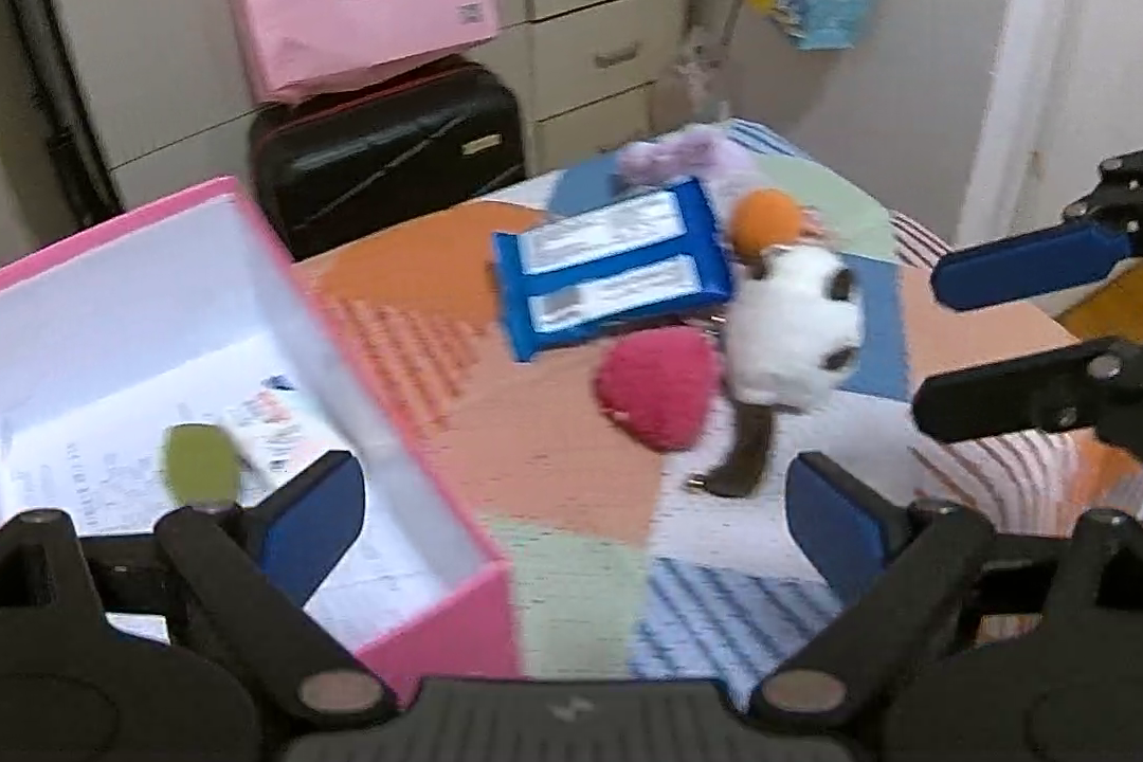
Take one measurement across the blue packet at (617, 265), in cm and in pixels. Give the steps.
Physical size: about 12.9 cm
Edges: (500, 300), (719, 236)
Size in pixels = sqrt((719 - 500)^2 + (300 - 236)^2) = 228 px
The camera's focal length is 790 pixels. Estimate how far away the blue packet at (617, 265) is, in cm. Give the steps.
Depth = focal length * physical size / size in pixels = 790 * 12.9 / 228 = 44.7 cm
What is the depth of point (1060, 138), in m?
1.010
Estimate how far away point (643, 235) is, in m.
0.447
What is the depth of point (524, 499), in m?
0.369
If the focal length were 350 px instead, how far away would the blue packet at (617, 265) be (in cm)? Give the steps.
Depth = focal length * physical size / size in pixels = 350 * 12.9 / 228 = 19.8 cm
